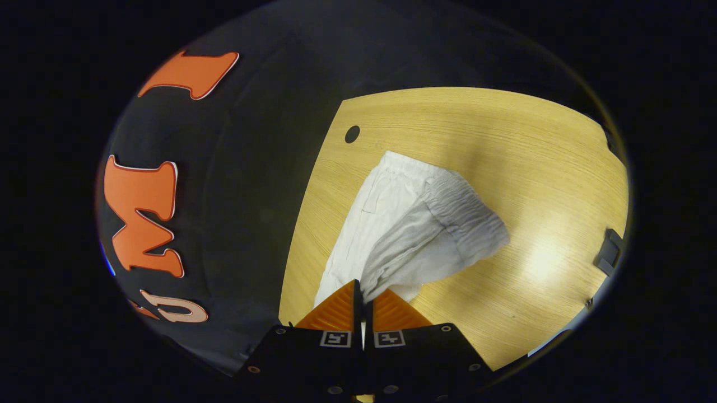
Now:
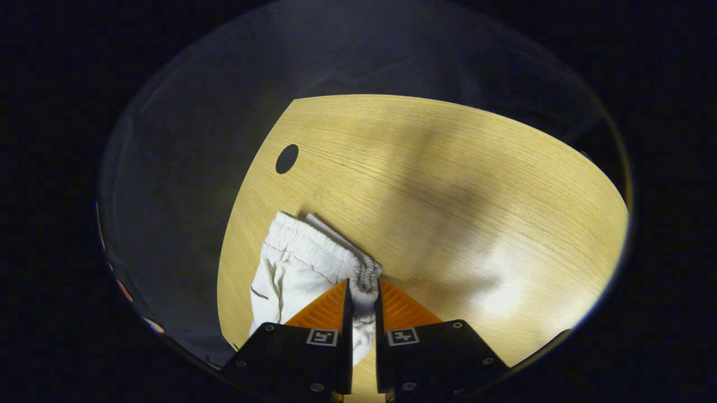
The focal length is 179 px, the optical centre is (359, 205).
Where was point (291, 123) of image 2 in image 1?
[347, 114]
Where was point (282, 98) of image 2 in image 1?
[334, 99]
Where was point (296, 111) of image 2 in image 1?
[347, 106]
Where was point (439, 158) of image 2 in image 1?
[440, 113]
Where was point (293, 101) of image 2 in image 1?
[343, 101]
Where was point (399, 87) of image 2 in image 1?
[416, 81]
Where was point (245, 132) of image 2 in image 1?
[313, 124]
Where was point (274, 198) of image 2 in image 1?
[351, 158]
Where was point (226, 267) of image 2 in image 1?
[302, 227]
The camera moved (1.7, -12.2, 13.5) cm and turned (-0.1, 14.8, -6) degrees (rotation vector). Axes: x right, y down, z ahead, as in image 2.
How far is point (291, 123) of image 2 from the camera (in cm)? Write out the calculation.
Same point in image 1: (347, 114)
Lens distortion: too large to triangulate
Depth: about 30.8 cm
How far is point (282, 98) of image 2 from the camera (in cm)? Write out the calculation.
Same point in image 1: (334, 99)
Lens distortion: too large to triangulate
Depth: about 31.5 cm
